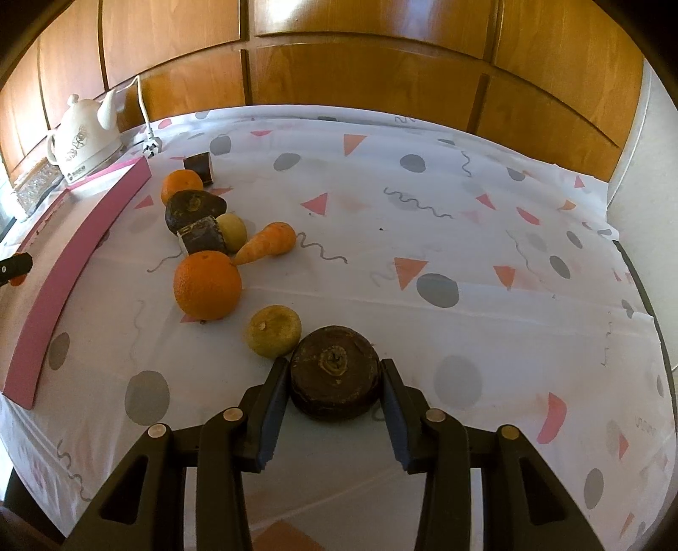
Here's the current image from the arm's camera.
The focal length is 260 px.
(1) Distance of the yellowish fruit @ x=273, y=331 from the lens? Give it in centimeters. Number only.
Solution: 11.7
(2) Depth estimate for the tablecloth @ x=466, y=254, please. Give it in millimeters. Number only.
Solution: 183
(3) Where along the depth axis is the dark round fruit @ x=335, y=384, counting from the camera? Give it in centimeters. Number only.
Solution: 10.1
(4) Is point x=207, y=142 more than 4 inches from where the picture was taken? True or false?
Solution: true
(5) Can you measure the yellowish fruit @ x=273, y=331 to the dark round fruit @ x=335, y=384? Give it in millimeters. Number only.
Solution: 37
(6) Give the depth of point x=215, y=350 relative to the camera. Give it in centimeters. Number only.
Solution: 12.6
